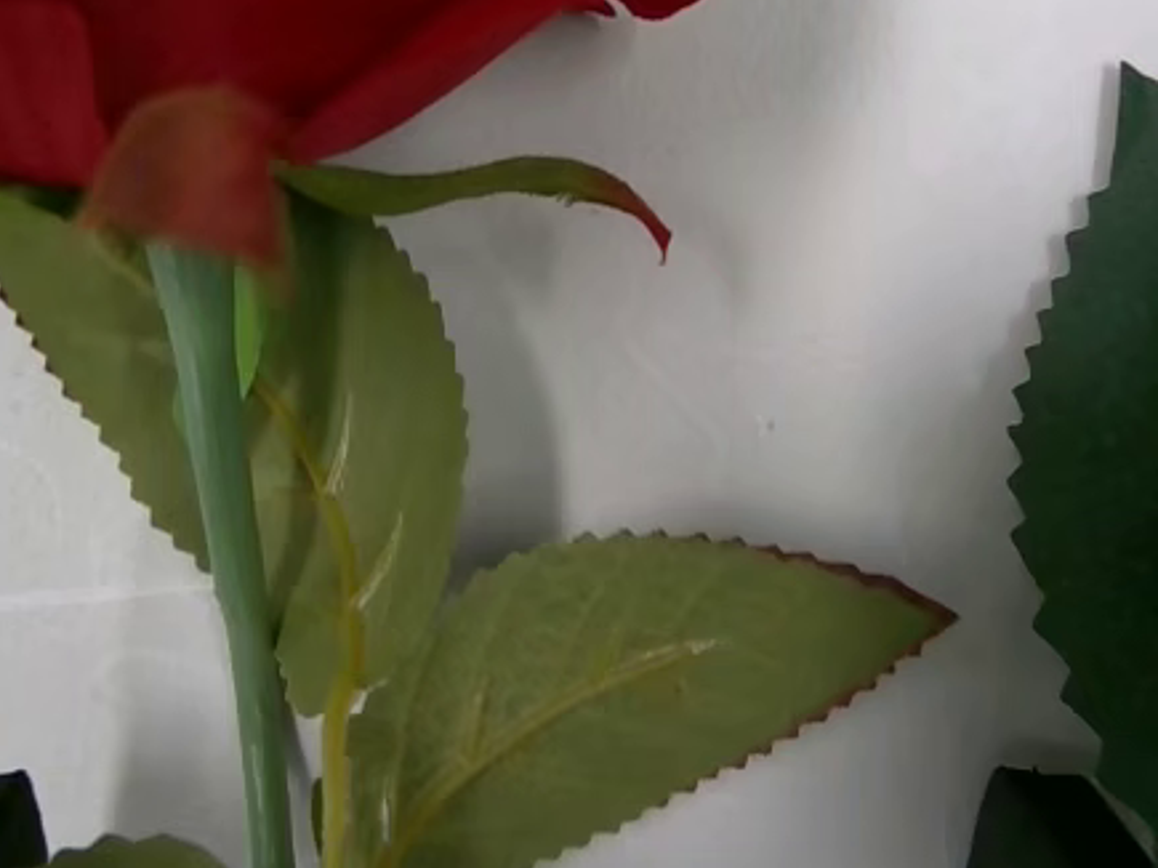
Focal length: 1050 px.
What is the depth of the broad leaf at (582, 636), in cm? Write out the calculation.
Actual size ≈ 2.7 cm
Opposite edges: (535, 551), (670, 793)
Apparent size = √((670 - 535)² + (793 - 551)²) = 277 px
Distance from the camera = focal length × actual size / apparent size = 1050 × 2.7 / 277 = 10.2 cm
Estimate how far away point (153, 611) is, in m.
0.116
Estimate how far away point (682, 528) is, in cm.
10.7
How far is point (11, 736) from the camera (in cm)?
11.8
